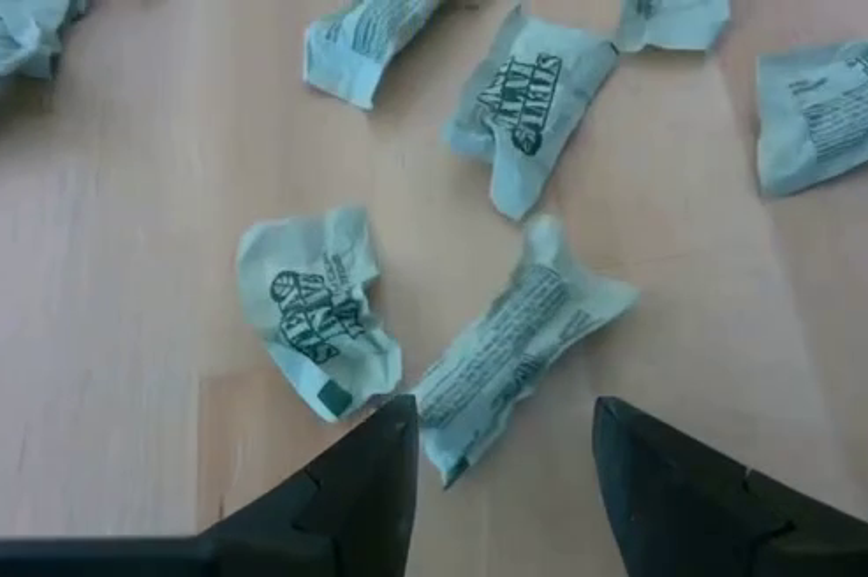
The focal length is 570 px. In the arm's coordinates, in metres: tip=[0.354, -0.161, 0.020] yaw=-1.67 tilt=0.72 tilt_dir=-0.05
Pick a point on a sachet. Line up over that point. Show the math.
Sachet: at (516, 340)
Spot straight below the gripper: (507, 428)
Offset right in the image ≈ 0.002 m
Offset up in the image ≈ 0.016 m
Image right, in the arm's axes = (cos(yaw), sin(yaw)) = (cos(-1.67), sin(-1.67)) = (-0.099, -0.995)
Image up, in the arm's axes = (-sin(yaw), cos(yaw)) = (0.995, -0.099)
Move = offset right * image right + offset up * image up = 0.002 * (-0.099, -0.995) + 0.016 * (0.995, -0.099) = (0.016, -0.004) m
Goal = tip + move = (0.354, -0.161) + (0.016, -0.004) = (0.370, -0.165) m
Distance to move = sqrt(0.016^2 + (-0.004)^2) = 0.016 m
Lined up before the move (within 0.02 m)? 0.016 < 0.02, so yes
